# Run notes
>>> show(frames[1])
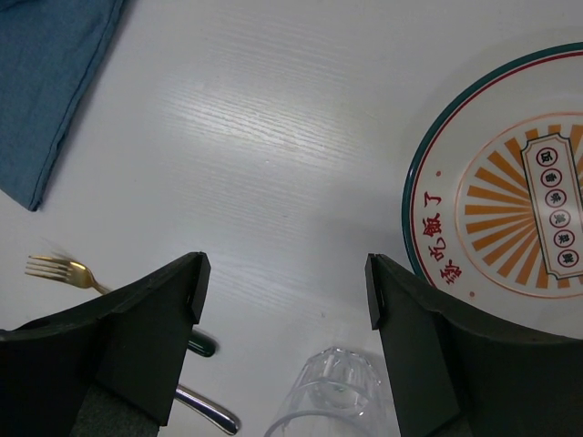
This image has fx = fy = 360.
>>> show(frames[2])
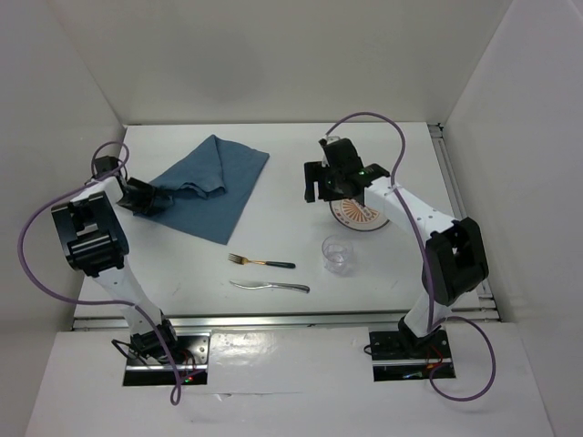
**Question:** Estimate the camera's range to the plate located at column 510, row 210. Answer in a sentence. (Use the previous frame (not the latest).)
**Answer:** That's 24.3 centimetres.

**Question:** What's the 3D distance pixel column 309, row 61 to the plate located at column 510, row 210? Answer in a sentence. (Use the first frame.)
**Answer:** I'd say 17.3 centimetres.

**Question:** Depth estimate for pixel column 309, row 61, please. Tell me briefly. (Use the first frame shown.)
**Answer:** Somewhere near 25.1 centimetres.

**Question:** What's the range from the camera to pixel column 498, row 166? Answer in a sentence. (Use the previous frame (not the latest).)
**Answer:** I'd estimate 23.9 centimetres.

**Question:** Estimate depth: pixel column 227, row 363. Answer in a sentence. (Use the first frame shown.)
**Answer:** The camera is 31.7 centimetres from pixel column 227, row 363.

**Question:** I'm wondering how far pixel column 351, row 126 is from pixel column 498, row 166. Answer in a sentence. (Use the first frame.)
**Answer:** My estimate is 10.2 centimetres.

